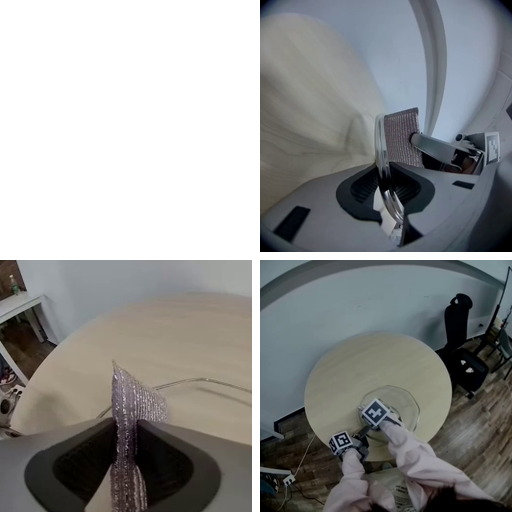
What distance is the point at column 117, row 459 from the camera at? 11.7cm
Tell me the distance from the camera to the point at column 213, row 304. 44.9cm
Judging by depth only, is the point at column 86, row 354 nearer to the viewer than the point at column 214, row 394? no
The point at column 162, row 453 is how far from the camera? 8.5cm
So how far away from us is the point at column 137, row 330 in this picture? 40.1cm
